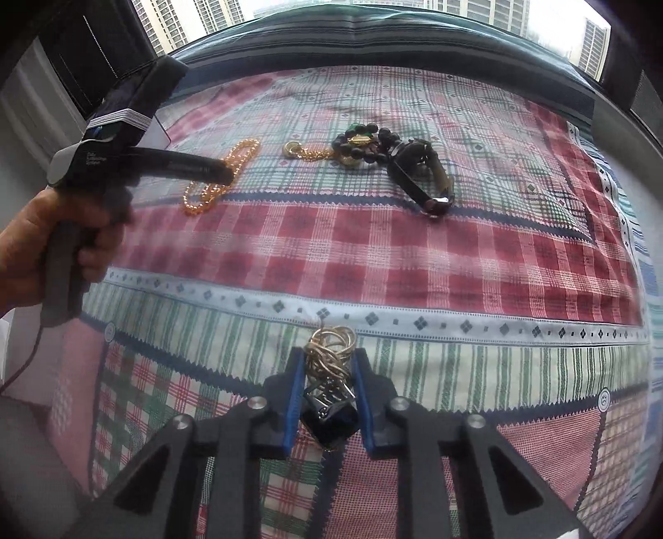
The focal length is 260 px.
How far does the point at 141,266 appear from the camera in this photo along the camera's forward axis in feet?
0.71

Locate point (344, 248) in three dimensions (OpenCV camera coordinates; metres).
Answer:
(0.013, -0.028, 0.189)

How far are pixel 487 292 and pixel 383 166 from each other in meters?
0.15

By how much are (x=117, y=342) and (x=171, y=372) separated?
8.5cm

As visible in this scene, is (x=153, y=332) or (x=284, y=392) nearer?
(x=284, y=392)

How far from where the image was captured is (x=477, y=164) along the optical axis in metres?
0.21

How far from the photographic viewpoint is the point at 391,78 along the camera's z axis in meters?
0.29

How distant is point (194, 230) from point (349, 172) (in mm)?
159

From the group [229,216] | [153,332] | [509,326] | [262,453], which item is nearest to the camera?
[262,453]

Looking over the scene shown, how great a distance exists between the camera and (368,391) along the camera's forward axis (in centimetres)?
8.6

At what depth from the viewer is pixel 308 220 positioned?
0.673 feet

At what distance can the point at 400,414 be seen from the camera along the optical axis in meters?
0.07

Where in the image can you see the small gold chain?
(330, 348)

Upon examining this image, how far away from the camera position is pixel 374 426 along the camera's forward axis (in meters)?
0.07

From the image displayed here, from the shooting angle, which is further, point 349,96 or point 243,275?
point 349,96

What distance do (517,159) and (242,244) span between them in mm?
315

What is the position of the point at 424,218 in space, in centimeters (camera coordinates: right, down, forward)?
(7.9, -5.5, 19.0)

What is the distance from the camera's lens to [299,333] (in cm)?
16.8
